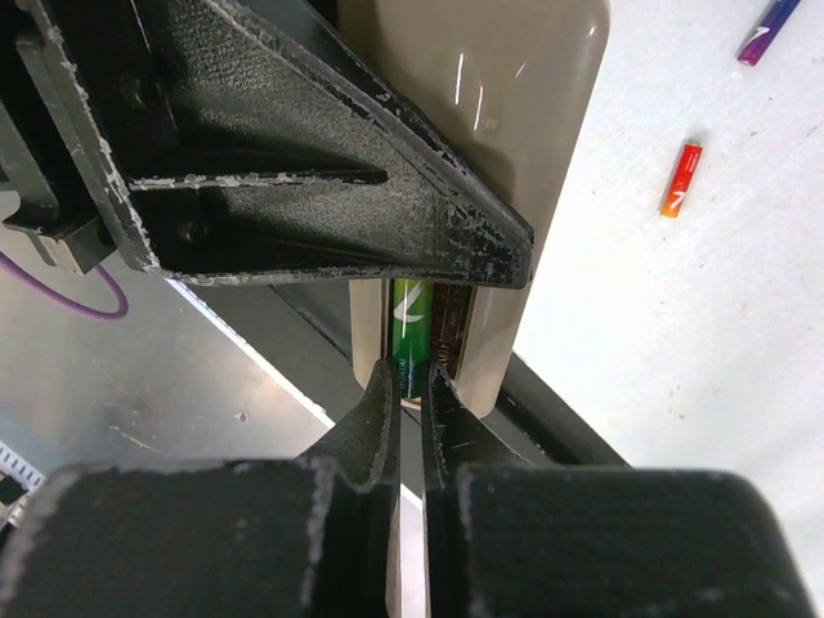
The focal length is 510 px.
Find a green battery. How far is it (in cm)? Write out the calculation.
Location: (410, 292)
Endpoints: (392, 338), (429, 339)
Size in pixels = sqrt((429 - 392)**2 + (339 - 338)**2) = 37 px
Real size ~ 1.0 cm
Depth = focal length * real size / size in pixels = 510 * 1.0 / 37 = 13.8 cm
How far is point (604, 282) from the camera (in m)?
0.342
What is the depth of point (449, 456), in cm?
7.9
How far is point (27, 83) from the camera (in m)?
0.093
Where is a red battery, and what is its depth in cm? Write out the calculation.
Location: (690, 155)
Endpoints: (668, 217), (694, 144)
Size in pixels = sqrt((694 - 668)**2 + (217 - 144)**2) = 77 px
Real size ~ 4.3 cm
Depth = focal length * real size / size in pixels = 510 * 4.3 / 77 = 28.5 cm
